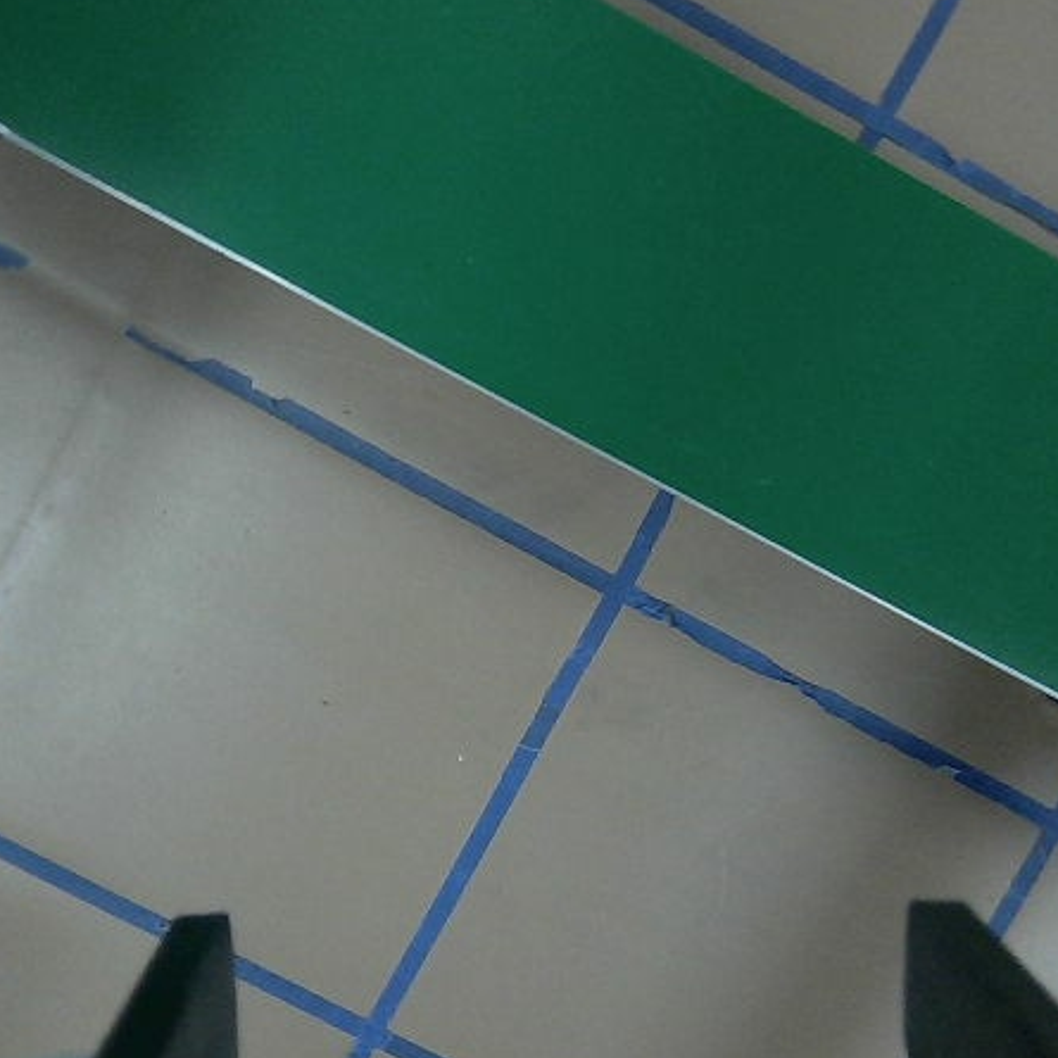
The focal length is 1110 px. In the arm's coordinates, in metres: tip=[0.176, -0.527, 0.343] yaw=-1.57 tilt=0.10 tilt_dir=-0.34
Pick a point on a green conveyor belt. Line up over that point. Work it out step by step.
Green conveyor belt: at (471, 158)
Where the gripper would land: (485, 648)
Gap right in the picture ≈ -0.004 m
Gap up in the picture ≈ 0.194 m
Picture right, in the arm's axes = (cos(yaw), sin(yaw)) = (cos(-1.57), sin(-1.57)) = (0.001, -1.000)
Picture up, in the arm's axes = (-sin(yaw), cos(yaw)) = (1.000, 0.001)
Move = gap right × picture right + gap up × picture up = -0.004 × (0.001, -1.000) + 0.194 × (1.000, 0.001) = (0.194, 0.004) m
New position = tip + move = (0.176, -0.527) + (0.194, 0.004) = (0.370, -0.523) m
Length of the move = √(0.194² + 0.004²) = 0.194 m
Lined up to begin with (within 0.02 m)? 0.194 ≥ 0.02, so no
